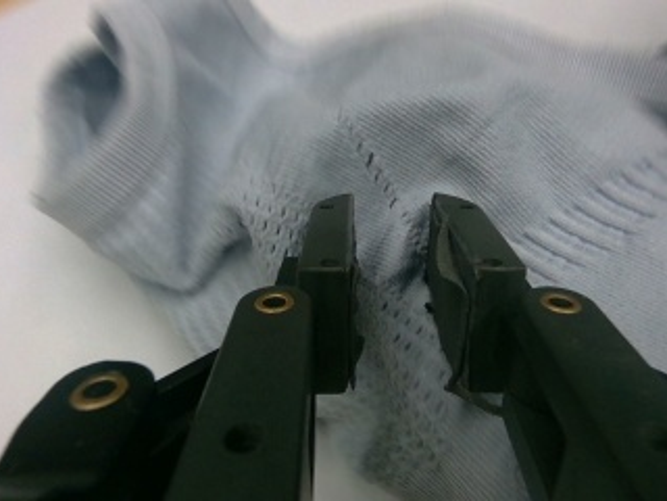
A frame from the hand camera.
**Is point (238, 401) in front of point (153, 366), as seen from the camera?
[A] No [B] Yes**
B

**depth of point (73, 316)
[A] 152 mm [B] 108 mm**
A

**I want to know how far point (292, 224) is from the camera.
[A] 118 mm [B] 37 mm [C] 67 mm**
A

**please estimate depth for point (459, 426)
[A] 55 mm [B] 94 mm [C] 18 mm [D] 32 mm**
B

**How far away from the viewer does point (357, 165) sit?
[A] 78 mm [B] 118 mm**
B

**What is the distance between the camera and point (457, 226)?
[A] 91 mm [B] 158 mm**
A

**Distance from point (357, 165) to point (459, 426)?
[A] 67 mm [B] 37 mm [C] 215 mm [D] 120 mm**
A

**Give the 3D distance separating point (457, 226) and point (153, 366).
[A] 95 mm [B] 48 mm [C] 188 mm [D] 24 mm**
A

